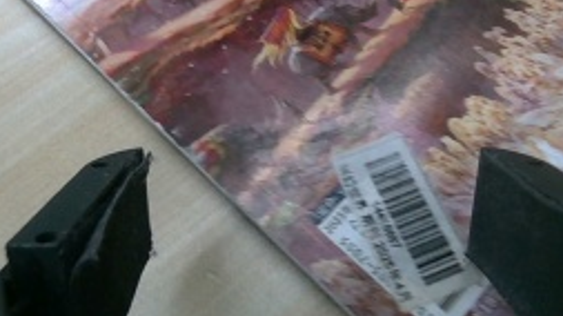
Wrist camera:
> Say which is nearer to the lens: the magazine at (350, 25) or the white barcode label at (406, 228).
That's the white barcode label.
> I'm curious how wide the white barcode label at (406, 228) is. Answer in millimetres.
Just about 19 mm.
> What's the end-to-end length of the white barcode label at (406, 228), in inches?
It's 1.6 in long.
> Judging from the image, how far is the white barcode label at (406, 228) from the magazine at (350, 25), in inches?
~2.4 in
